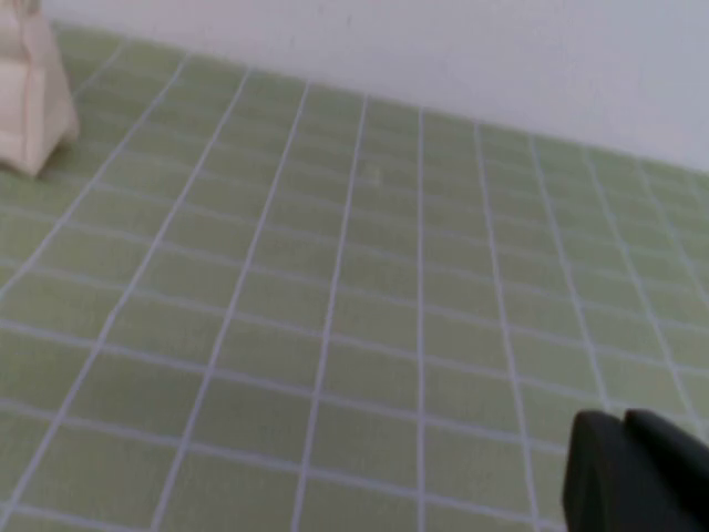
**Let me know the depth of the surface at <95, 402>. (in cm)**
Somewhere near 25.3 cm.

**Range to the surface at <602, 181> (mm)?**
Estimated at 499 mm.

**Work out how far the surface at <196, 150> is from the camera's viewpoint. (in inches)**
That's 15.9 in.

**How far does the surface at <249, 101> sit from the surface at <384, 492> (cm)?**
30.6 cm or so.

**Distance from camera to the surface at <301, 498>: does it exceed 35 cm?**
No.

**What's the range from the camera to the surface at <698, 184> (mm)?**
Roughly 535 mm from the viewpoint.

